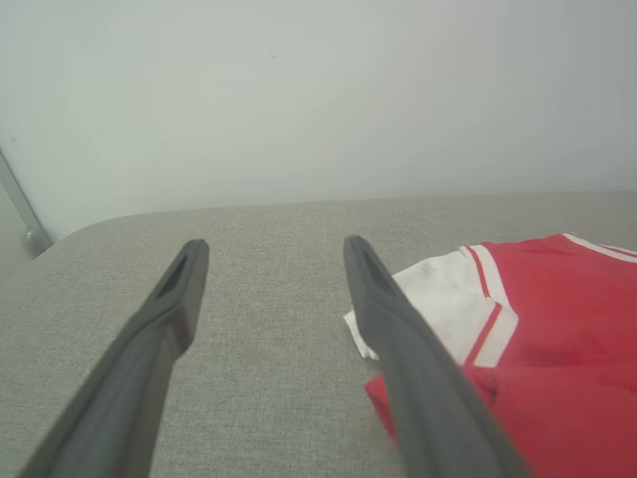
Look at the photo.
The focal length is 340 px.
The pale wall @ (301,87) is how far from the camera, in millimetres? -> Estimated at 523 mm.
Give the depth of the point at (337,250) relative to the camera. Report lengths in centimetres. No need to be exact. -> That's 33 cm.
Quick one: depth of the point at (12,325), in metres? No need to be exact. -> 0.28 m from the camera.
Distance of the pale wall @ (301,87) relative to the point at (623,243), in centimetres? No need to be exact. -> It comes to 43 cm.
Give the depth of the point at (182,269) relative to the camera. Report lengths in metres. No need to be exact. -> Its depth is about 0.09 m.
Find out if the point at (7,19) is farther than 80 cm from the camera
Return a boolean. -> false
